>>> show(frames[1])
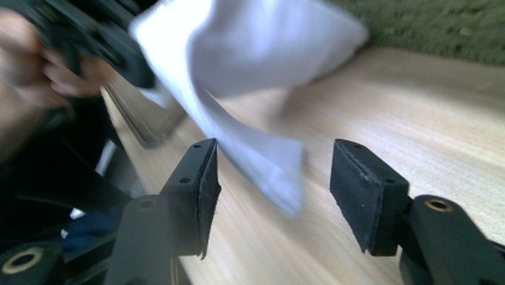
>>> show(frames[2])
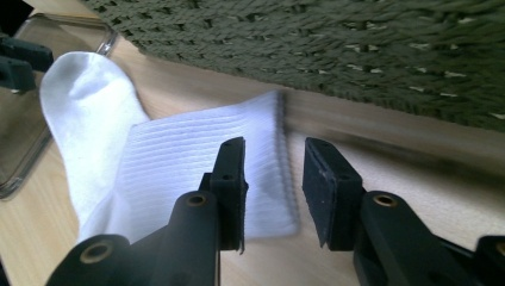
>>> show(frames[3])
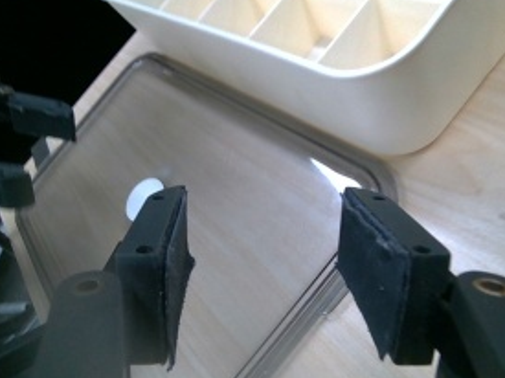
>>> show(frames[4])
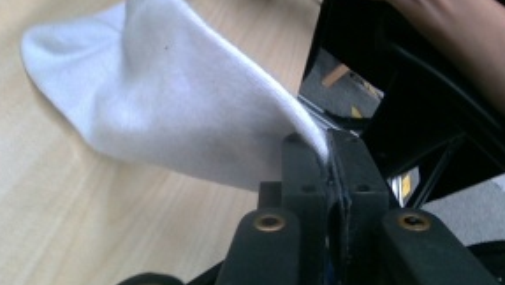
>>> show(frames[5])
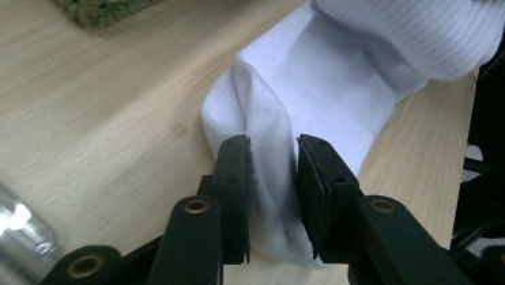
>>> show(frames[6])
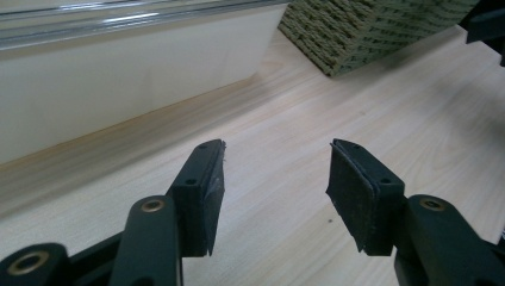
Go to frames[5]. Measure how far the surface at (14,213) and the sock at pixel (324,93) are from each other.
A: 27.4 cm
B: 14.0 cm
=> B
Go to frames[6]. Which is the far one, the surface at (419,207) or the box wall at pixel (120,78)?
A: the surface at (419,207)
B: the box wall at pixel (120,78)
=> B
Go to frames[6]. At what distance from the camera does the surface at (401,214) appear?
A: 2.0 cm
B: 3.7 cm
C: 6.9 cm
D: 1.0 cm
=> C
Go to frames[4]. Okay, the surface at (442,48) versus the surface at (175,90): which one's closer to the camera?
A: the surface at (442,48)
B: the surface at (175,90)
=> B
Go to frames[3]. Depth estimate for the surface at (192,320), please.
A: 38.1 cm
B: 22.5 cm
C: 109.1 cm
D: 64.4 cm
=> B
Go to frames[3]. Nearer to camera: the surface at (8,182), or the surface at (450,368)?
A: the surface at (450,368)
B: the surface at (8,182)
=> A
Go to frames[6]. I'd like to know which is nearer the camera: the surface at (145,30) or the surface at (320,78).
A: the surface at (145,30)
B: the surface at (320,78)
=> A
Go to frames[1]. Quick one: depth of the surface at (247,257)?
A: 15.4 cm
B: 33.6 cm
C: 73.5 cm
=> A
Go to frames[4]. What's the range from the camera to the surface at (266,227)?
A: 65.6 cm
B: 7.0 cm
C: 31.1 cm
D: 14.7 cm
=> B
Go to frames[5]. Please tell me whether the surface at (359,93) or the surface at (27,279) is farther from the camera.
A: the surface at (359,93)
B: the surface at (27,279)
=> A
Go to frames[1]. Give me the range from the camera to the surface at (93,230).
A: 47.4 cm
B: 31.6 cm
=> B
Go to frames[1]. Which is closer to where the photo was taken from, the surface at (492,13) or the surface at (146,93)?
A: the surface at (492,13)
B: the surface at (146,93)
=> A
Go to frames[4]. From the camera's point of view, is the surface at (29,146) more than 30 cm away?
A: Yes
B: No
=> B
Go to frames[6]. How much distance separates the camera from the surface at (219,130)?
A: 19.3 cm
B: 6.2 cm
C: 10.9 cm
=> A
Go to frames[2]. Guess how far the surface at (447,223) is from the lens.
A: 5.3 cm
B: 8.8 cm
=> B
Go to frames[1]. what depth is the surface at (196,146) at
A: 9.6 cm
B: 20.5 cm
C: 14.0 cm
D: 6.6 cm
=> A
